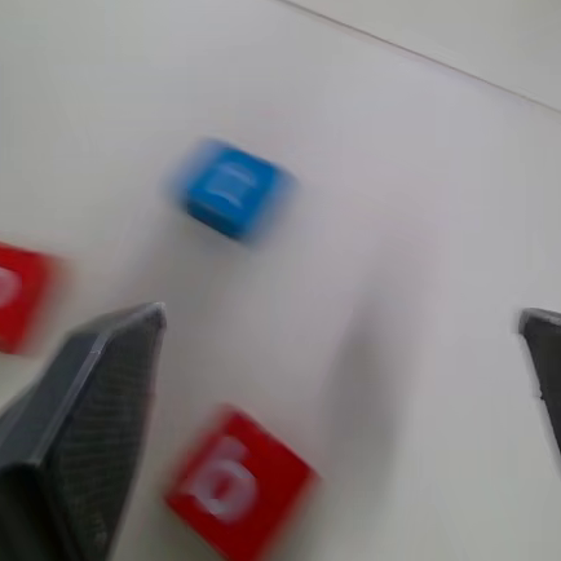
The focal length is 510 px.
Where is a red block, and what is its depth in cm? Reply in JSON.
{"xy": [237, 489], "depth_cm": 12.9}
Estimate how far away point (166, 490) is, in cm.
13.2
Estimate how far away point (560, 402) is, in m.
0.09
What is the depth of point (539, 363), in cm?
9.5
